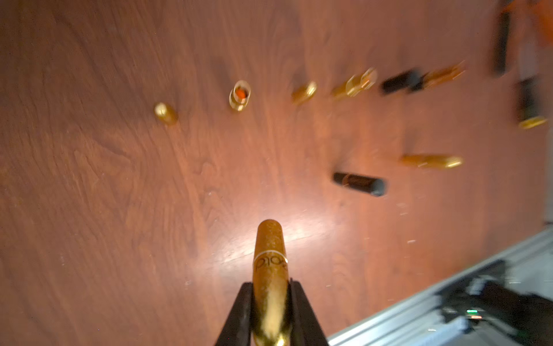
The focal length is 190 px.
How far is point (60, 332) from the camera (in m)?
0.220
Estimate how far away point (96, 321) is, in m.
0.229
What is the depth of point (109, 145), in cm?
20.9
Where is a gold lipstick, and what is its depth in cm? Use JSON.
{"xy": [271, 326], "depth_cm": 7.3}
